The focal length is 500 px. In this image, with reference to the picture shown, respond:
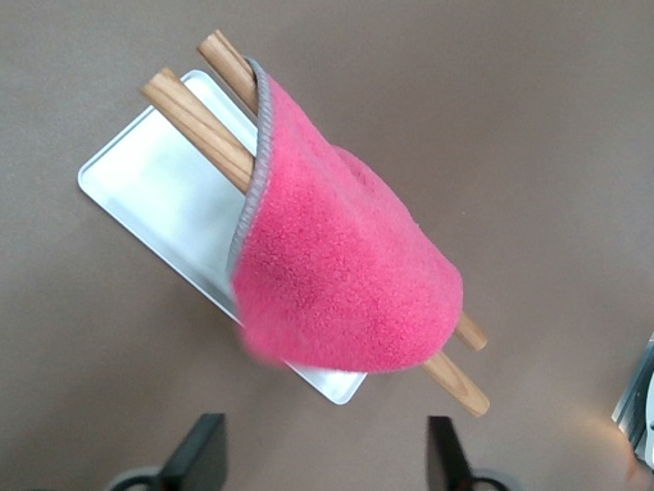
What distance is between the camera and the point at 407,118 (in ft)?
1.341

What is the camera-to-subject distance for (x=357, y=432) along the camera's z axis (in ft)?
1.268

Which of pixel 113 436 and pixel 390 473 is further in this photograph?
pixel 390 473

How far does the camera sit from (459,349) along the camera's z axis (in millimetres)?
439

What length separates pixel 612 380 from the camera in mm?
554

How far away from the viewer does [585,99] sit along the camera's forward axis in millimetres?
527

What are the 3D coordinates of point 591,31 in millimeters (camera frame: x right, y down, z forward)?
(295, -239, 533)

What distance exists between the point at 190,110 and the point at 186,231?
0.140m

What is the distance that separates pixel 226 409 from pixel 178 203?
0.140 metres

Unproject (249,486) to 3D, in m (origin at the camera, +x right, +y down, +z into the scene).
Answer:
(-0.053, 0.166, 0.344)

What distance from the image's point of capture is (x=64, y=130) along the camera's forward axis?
29.2 cm

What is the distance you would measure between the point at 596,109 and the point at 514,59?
140 mm

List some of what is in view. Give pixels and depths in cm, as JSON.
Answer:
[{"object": "towel", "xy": [344, 277], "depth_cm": 21.8}]

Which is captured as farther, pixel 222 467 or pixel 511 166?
pixel 511 166

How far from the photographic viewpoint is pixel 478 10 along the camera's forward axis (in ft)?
1.473

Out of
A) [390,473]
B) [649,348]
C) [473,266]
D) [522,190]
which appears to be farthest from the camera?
[649,348]

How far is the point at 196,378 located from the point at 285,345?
0.362ft

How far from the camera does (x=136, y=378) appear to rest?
31.0 cm
